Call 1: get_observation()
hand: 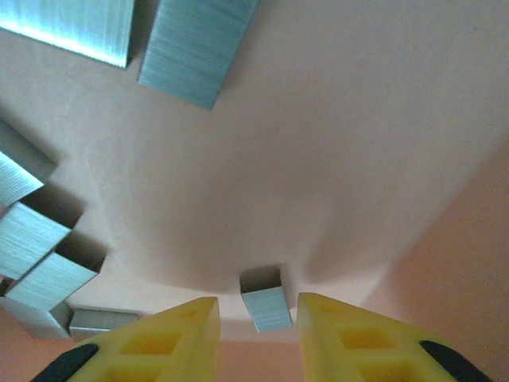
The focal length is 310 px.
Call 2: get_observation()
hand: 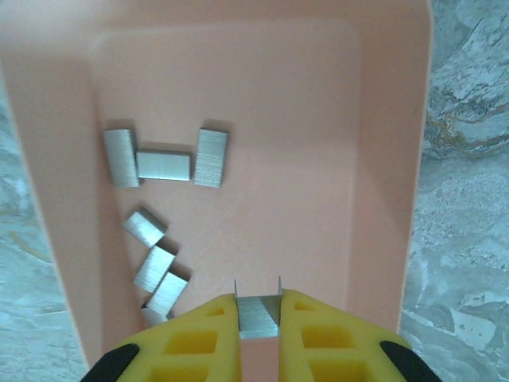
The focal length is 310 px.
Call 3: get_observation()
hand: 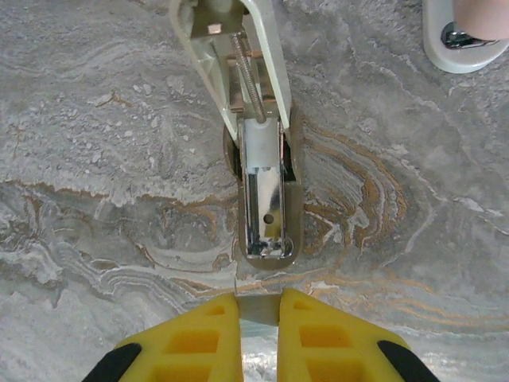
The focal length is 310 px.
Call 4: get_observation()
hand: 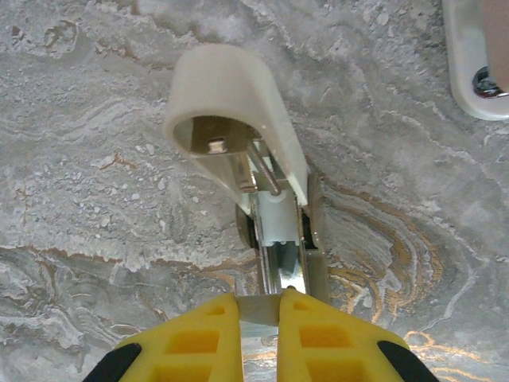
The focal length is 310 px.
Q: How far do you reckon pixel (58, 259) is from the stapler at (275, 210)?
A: roughly 13.1 cm
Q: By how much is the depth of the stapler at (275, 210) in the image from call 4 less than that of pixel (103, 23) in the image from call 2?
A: 2.4 cm
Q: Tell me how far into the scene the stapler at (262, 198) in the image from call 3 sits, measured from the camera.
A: roughly 11.9 cm
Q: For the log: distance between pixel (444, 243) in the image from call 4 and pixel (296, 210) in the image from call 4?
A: roughly 5.7 cm
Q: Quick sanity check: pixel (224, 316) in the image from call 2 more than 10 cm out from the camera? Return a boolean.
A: false
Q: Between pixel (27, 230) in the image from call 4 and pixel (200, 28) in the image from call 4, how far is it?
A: roughly 14.4 cm
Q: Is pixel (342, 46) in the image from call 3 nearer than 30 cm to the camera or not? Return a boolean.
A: true
